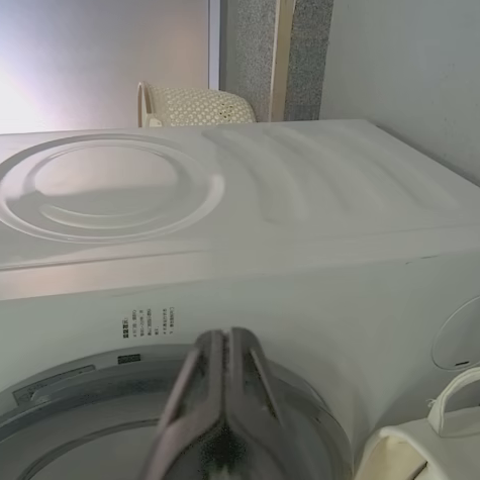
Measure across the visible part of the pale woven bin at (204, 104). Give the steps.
Physical size ≈ 21.1 cm
Opposite edges: (137, 104), (248, 104)
Apparent size = 248 − 137 = 111 px
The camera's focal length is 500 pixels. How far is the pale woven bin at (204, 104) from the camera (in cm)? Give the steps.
Distance = focal length × physical size ÷ apparent size = 500 × 21.1 ÷ 111 = 95.0 cm
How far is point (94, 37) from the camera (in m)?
1.08
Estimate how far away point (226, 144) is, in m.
0.67
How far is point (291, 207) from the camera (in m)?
0.53
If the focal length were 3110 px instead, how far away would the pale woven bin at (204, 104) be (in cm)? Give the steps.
Distance = focal length × physical size ÷ apparent size = 3110 × 21.1 ÷ 111 = 591.2 cm
